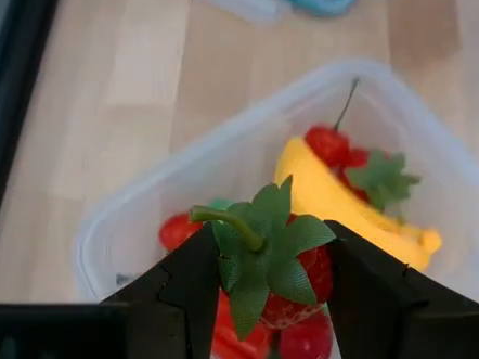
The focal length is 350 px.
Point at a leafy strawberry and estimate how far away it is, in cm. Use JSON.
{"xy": [380, 178], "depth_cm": 17.6}
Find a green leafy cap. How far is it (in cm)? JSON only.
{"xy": [262, 244], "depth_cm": 9.1}
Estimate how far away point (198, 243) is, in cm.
8.6
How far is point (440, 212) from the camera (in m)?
0.20
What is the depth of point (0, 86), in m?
0.22
